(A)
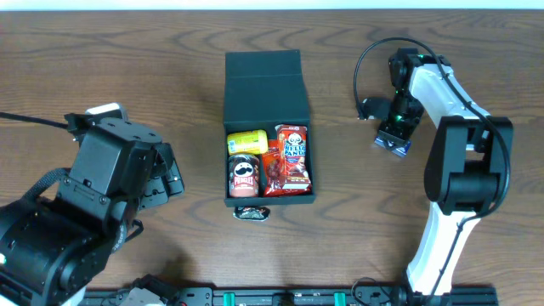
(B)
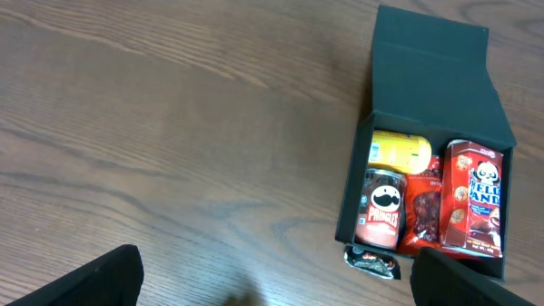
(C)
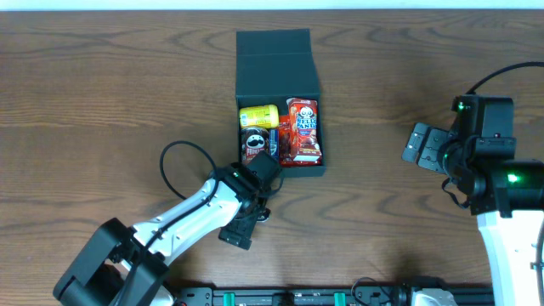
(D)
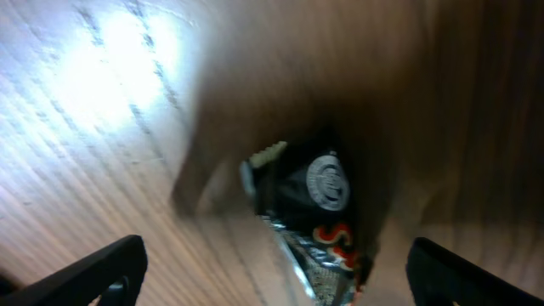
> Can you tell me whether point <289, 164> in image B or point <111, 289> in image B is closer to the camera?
point <111, 289> in image B
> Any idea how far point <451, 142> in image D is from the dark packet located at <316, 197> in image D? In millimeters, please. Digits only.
50
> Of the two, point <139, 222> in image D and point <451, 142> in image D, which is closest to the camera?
point <451, 142> in image D
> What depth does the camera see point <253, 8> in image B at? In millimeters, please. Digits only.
530
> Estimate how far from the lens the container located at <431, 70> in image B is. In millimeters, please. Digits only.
478
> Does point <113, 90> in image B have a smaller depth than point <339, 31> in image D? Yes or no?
No
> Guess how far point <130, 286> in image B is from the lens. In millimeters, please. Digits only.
90
